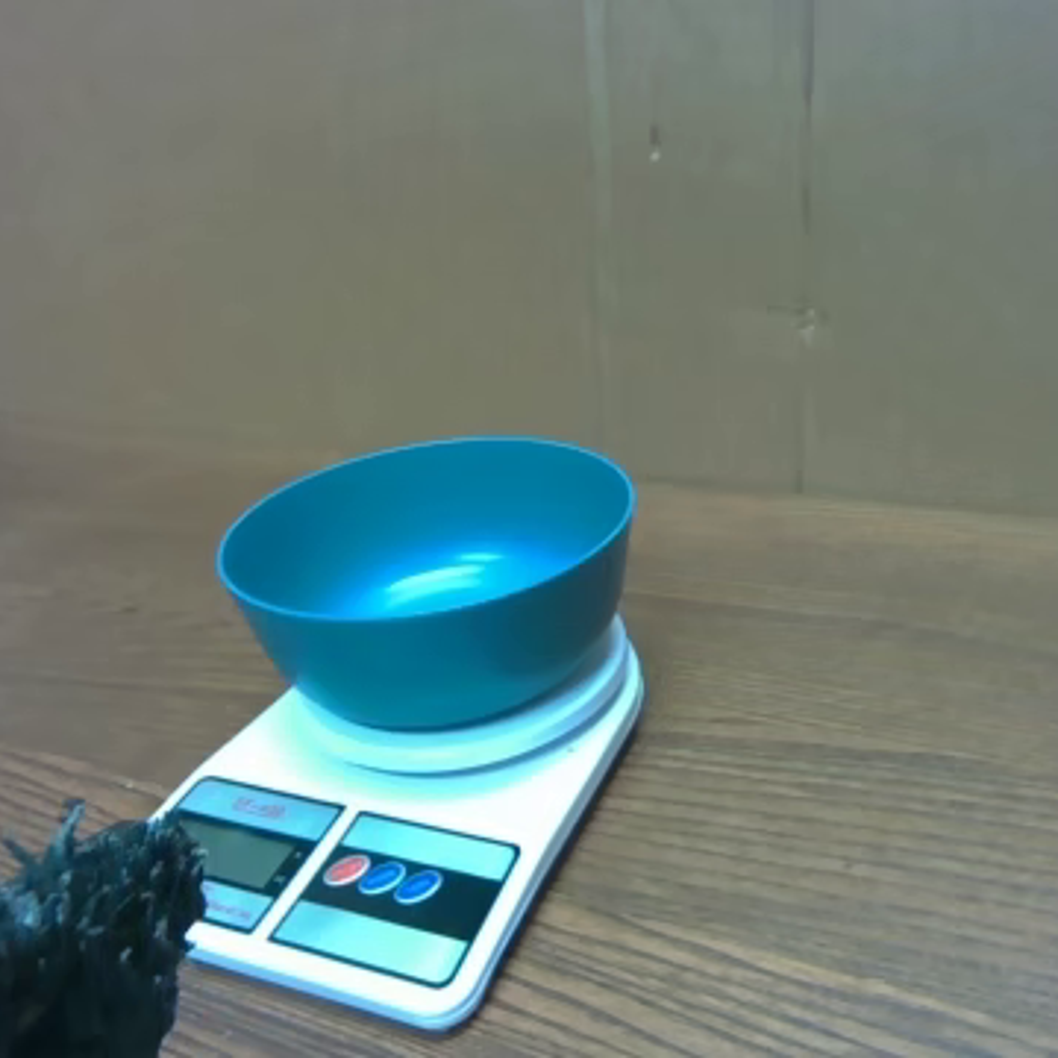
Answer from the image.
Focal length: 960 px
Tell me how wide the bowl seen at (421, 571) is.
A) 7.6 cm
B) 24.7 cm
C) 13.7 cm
C
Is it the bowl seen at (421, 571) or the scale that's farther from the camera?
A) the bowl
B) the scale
A
